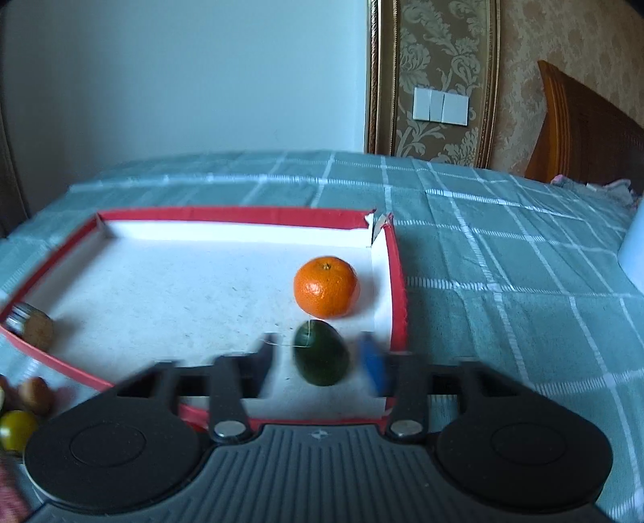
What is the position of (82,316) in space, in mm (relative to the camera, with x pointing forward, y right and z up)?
(195, -201, -41)

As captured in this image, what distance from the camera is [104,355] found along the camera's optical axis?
16.8 cm

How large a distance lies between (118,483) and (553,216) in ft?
1.75

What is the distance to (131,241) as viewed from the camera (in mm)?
285

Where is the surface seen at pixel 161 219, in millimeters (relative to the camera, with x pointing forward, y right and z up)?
(282, -165, 52)

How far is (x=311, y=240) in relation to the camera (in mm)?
276

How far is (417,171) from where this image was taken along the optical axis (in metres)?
0.48

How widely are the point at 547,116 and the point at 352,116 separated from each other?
2.223ft

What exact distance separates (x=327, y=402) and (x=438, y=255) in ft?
0.59

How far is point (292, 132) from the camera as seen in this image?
772 millimetres

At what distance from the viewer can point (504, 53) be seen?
629 mm

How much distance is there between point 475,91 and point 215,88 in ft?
2.39

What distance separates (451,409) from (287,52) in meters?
0.83

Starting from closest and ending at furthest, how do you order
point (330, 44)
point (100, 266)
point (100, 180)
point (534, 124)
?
point (100, 266) → point (100, 180) → point (330, 44) → point (534, 124)

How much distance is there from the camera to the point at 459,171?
49.6cm

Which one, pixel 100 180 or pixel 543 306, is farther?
pixel 100 180

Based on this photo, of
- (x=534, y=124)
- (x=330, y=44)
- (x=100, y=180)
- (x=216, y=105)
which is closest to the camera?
(x=100, y=180)

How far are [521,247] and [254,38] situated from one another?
771 mm

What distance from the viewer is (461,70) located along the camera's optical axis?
63.0cm

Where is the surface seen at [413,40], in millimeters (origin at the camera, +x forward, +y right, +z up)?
(577, 242, 583)

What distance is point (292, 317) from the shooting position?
20.8cm

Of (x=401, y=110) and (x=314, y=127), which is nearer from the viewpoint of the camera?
(x=401, y=110)

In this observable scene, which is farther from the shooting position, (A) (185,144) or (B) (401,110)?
(A) (185,144)
